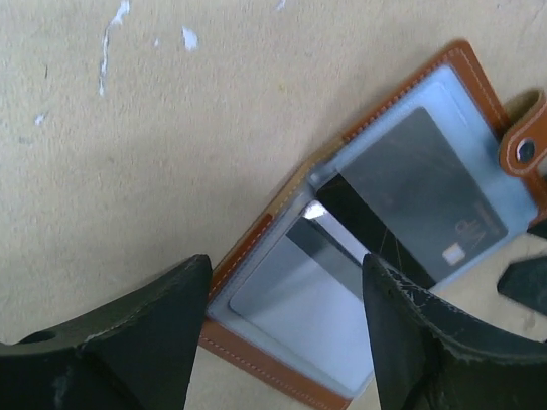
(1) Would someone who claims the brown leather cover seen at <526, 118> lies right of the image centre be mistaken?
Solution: no
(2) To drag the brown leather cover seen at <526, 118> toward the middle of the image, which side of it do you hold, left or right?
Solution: left
